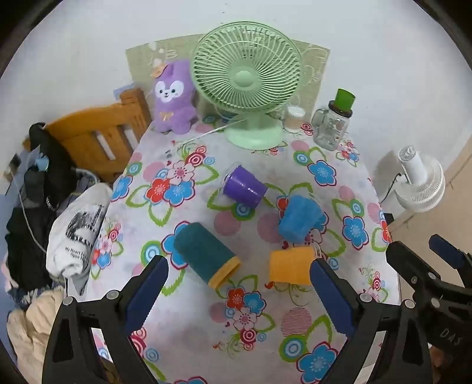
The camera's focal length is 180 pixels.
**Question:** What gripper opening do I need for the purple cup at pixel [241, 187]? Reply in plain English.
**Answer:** To grasp the purple cup at pixel [241, 187], the gripper must open about 0.077 m.

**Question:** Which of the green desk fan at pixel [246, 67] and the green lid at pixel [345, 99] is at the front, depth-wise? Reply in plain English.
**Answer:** Looking at the green desk fan at pixel [246, 67] and the green lid at pixel [345, 99], the camera sits closer to the green desk fan.

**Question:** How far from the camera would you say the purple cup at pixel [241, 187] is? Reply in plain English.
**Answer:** Along the camera's viewing axis, the purple cup at pixel [241, 187] is 0.338 m out.

